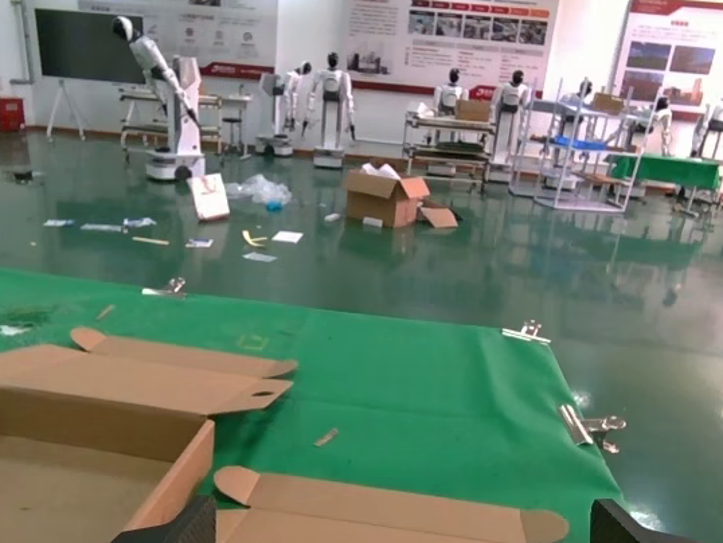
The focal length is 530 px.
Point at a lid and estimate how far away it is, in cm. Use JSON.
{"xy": [383, 511], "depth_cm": 45.5}
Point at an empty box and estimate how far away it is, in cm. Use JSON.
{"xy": [49, 485], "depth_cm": 44.6}
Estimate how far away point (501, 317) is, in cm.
291.4
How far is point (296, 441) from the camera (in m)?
0.538
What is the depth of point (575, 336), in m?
2.733
